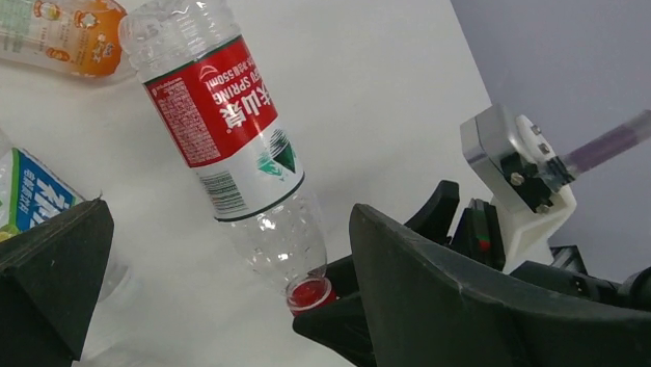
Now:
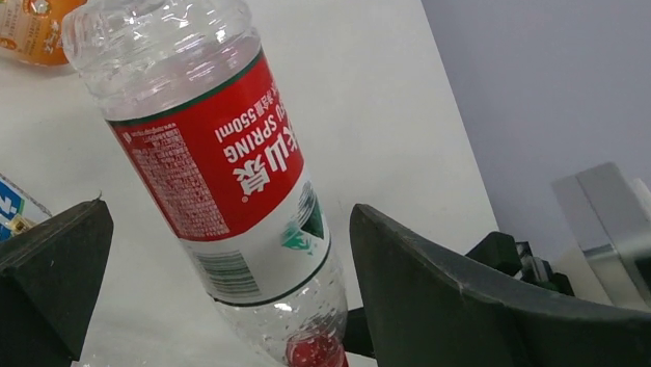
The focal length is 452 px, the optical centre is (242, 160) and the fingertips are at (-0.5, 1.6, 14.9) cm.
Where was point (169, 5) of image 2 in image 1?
[181, 11]
